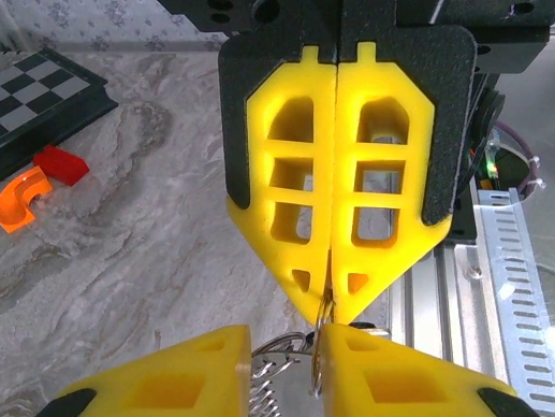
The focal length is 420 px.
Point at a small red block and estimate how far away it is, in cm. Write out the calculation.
Location: (60, 162)
Opposite edges: (55, 178), (66, 152)
Size in the image = sqrt((66 - 55)^2 + (178 - 152)^2) = 28 px
Physical size ≈ 3.5 cm
Depth = focal length * physical size / size in the image = 420 * 3.5 / 28 = 52.5 cm
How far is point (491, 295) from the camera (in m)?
0.364
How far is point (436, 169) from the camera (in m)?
0.086
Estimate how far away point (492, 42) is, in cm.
11.4
